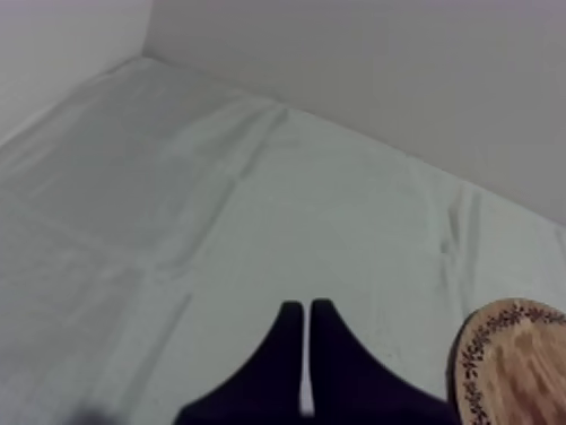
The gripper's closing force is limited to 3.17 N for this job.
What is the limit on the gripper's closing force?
The closing force is limited to 3.17 N.
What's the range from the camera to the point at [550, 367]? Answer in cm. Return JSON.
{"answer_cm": 35.1}
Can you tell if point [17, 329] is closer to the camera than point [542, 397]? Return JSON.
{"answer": true}
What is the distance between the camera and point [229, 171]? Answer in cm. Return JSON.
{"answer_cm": 48.9}
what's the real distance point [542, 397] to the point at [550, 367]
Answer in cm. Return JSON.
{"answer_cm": 4.6}
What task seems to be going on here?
Unclear; perhaps approaching the round object
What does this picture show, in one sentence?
It shows a dark two-fingered gripper over a creased, pale covered surface, with part of a round, tan, dark-rimmed object at the right edge.
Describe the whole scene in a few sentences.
A pale, slightly creased sheet covers a flat surface that meets plain light walls at the back and left. A round tan object with a dark patterned rim is partly visible at the lower right. Two dark gripper fingers reach in from the bottom edge.
